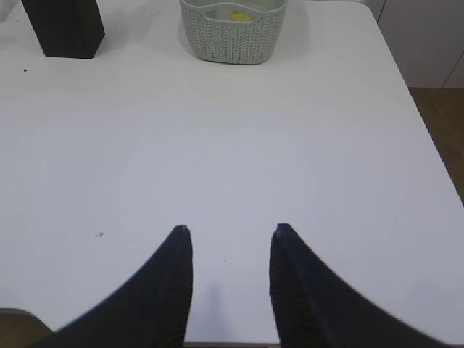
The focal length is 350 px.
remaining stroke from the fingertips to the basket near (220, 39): 43.2cm
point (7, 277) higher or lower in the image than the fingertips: lower
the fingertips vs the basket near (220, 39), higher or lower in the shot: lower
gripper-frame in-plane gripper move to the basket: 0.6cm left; 2.0cm up
